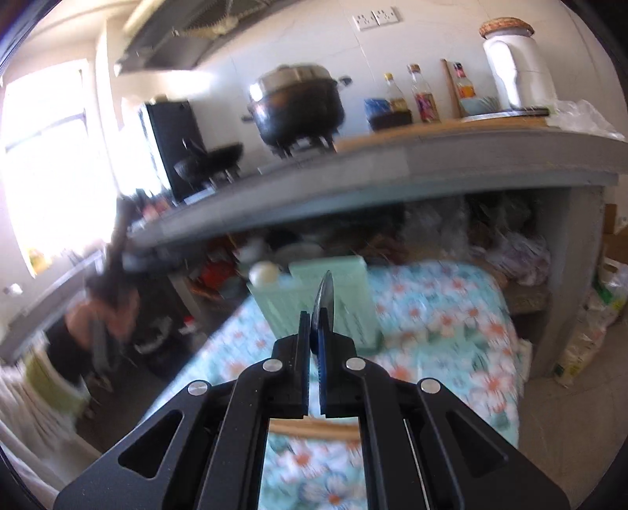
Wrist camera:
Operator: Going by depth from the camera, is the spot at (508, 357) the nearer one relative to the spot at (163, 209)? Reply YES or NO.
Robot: YES.
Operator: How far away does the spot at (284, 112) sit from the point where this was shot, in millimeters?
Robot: Maybe 561 mm.
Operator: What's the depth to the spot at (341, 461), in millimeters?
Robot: Somewhere near 203 mm.
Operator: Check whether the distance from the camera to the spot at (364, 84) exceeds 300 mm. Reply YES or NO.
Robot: YES.
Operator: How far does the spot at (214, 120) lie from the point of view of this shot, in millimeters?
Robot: That's 1085 mm.
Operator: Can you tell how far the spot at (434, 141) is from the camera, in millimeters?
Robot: Its depth is about 323 mm.
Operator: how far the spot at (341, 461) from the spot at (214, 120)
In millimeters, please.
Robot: About 1441 mm apart.
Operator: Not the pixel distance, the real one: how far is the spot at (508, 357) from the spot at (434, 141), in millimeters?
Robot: 355 mm
